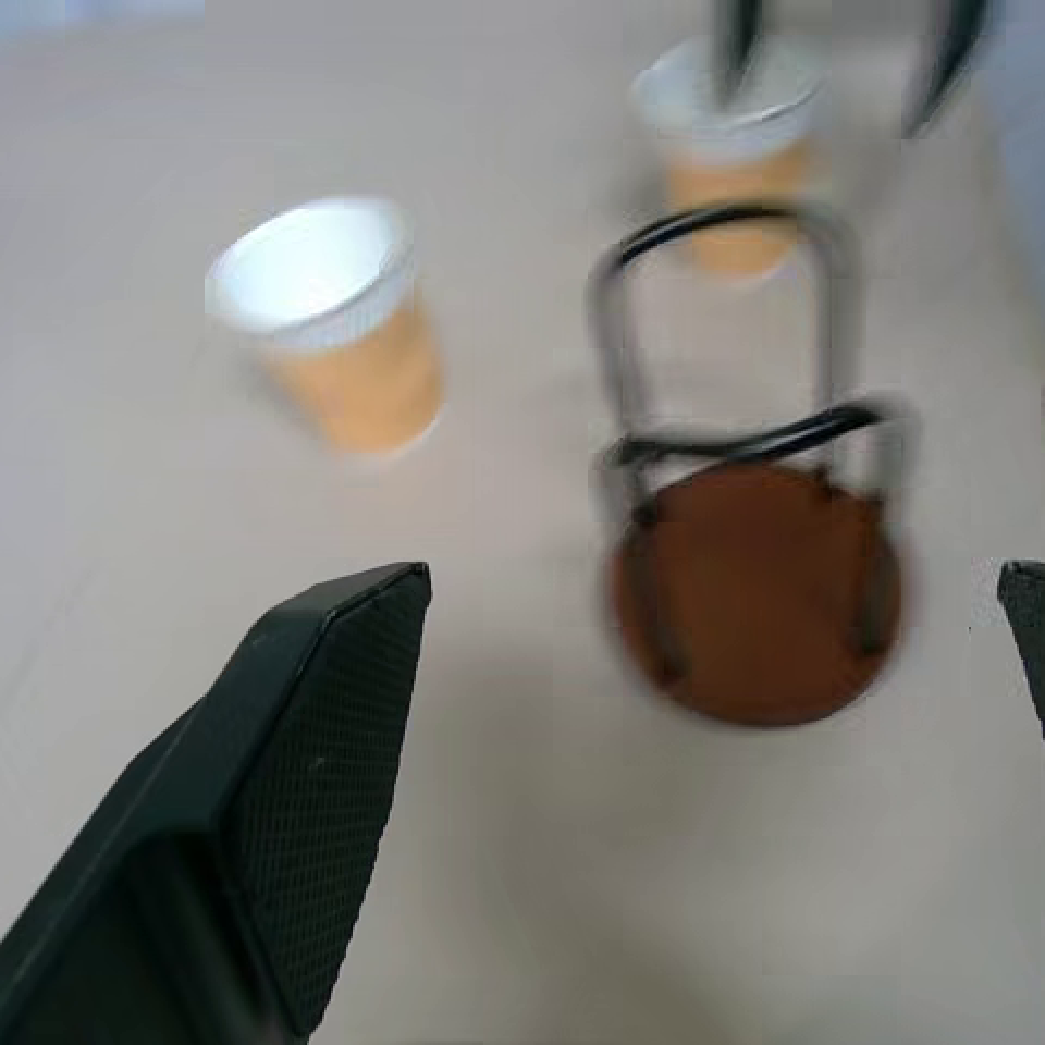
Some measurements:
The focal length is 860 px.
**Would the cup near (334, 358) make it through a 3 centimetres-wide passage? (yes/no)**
no

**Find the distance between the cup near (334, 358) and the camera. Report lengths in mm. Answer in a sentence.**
In camera coordinates, the cup near (334, 358) has a depth of 315 millimetres.

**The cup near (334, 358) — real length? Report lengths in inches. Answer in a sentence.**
Measured along its longest side, the cup near (334, 358) is about 3.9 inches.

